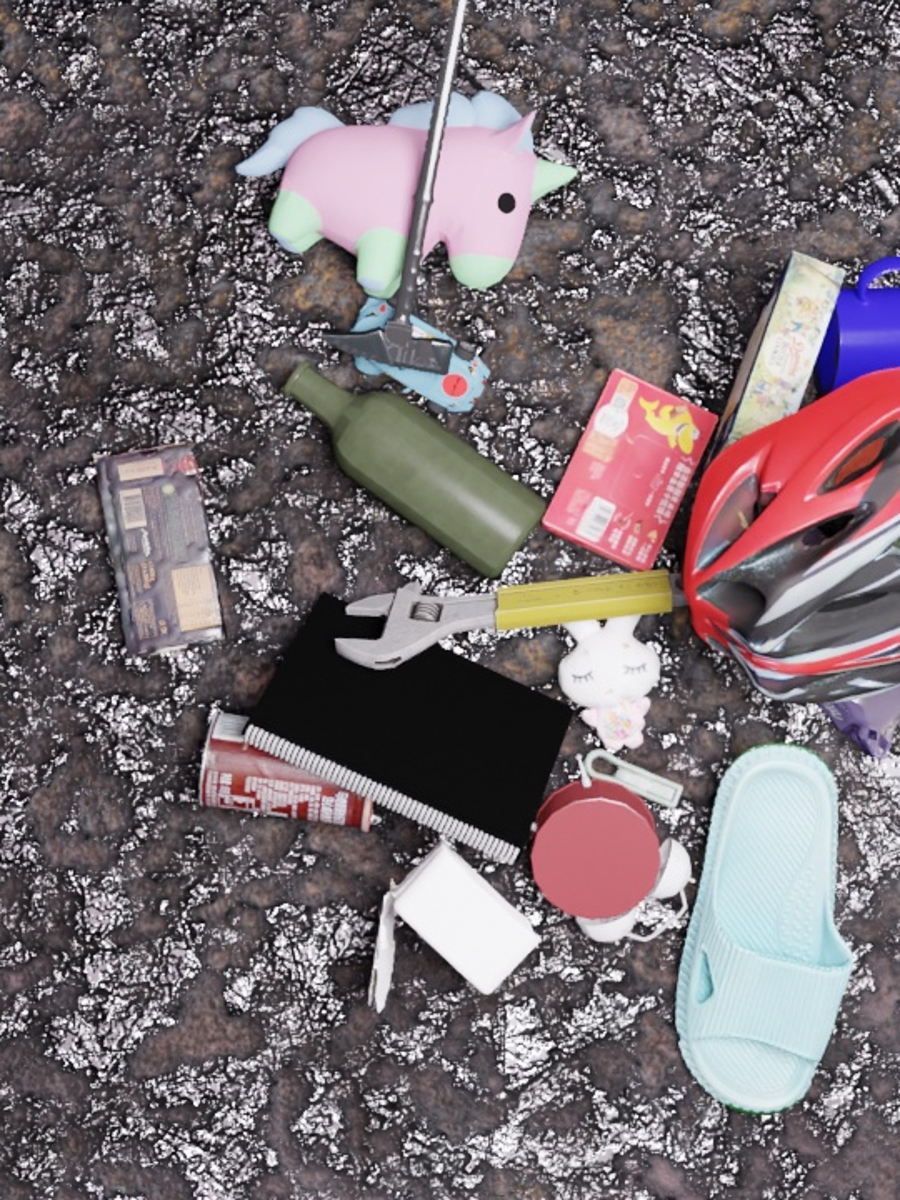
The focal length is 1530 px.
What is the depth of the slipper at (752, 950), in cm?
109.6
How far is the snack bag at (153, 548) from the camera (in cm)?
112.7
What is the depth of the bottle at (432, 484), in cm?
112.1
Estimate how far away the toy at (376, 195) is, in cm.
112.6
